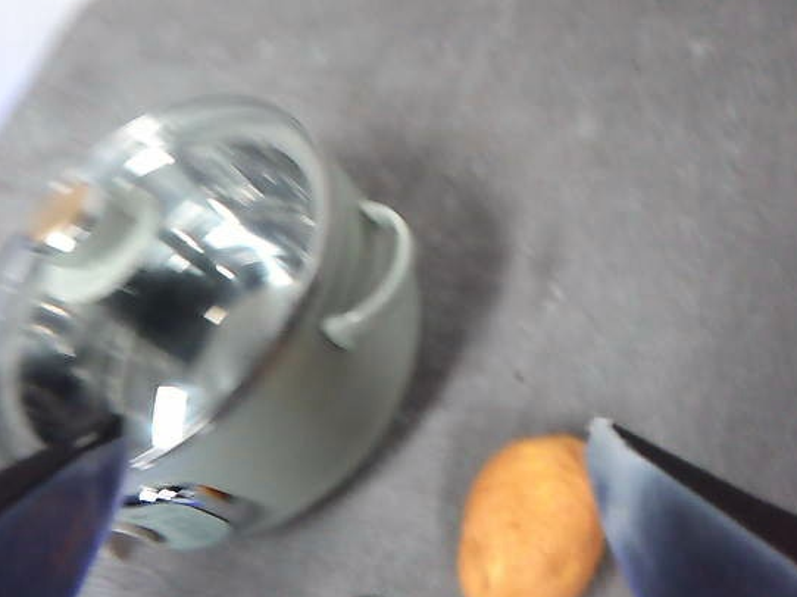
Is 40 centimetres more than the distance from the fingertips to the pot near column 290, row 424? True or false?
True.

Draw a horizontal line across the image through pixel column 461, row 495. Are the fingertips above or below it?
Above.

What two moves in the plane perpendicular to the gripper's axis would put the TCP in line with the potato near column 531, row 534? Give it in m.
Right: 0.073 metres, then down: 0.120 metres.

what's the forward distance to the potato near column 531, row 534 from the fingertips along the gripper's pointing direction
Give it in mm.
110 millimetres.

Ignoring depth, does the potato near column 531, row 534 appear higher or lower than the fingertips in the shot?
Lower.

